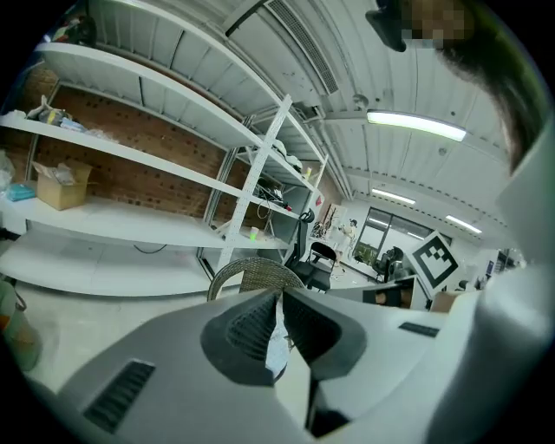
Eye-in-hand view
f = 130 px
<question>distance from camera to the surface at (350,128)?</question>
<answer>75.4 inches</answer>
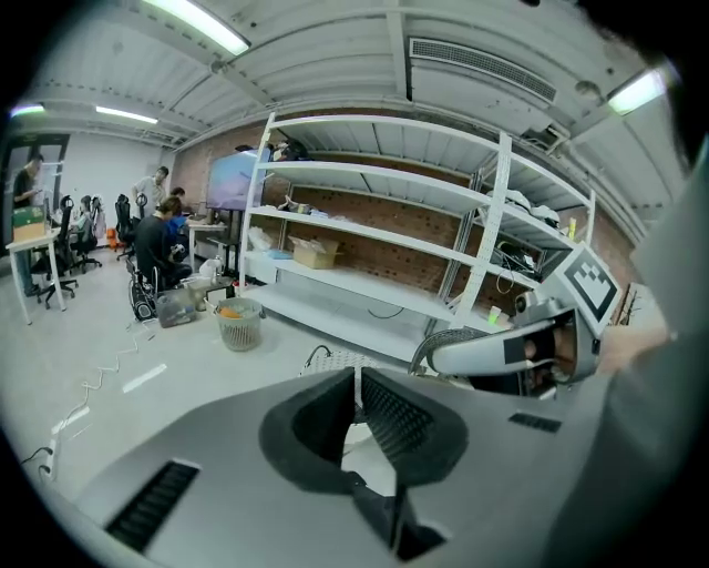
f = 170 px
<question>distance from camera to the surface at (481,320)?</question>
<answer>45.0 inches</answer>
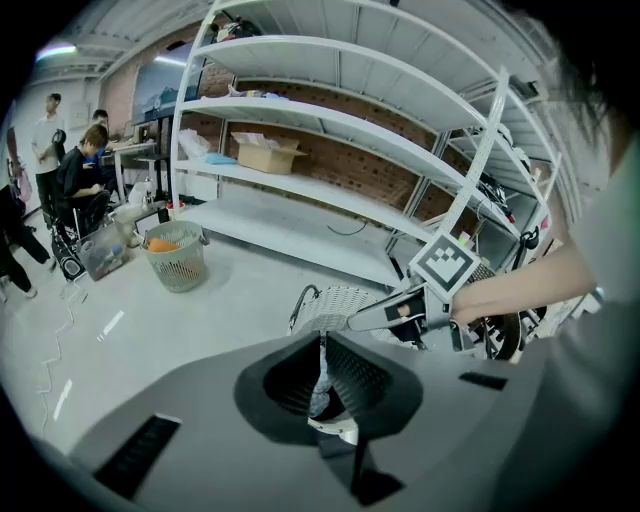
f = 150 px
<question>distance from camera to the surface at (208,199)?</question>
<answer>57.7 inches</answer>
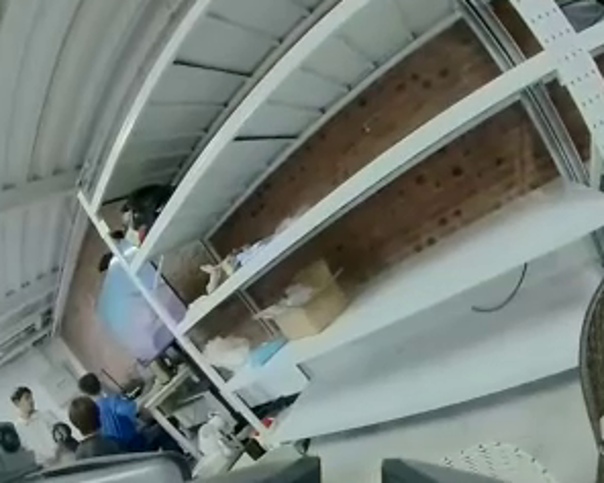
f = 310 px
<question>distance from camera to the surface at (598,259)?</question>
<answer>40.7 inches</answer>
